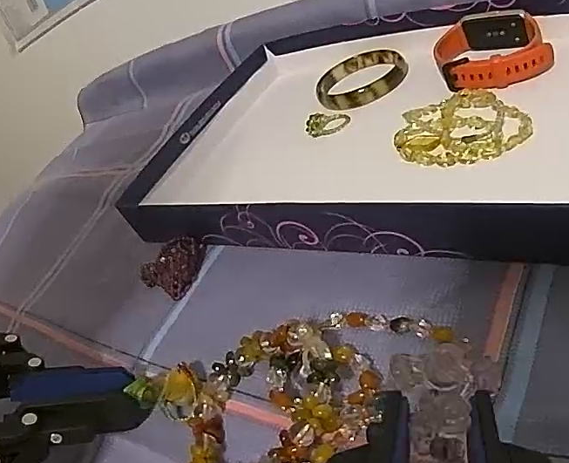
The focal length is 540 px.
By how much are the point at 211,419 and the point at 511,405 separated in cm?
11.6

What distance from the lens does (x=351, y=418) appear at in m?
0.167

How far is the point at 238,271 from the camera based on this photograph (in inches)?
10.61

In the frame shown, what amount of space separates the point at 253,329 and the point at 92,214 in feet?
0.804

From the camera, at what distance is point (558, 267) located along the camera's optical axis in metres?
0.176

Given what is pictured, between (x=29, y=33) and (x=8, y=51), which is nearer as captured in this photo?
(x=29, y=33)

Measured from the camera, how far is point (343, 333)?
0.205 meters

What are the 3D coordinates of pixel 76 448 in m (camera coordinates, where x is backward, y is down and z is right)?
(-0.234, 0.100, -0.108)

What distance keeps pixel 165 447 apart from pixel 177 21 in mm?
495

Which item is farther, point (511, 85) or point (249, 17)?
point (249, 17)

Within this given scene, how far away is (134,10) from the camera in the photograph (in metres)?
0.593

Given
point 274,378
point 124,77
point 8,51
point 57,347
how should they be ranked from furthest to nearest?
point 8,51 → point 124,77 → point 57,347 → point 274,378

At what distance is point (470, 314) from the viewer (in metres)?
0.181

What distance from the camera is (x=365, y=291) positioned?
21.5cm

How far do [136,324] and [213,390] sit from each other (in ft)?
0.285

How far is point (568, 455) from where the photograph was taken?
12.6 centimetres

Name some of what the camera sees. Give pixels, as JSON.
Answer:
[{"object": "clear crystal bracelet", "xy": [443, 410]}]

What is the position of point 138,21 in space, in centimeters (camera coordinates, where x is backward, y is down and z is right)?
(-60.3, -25.1, -18.9)
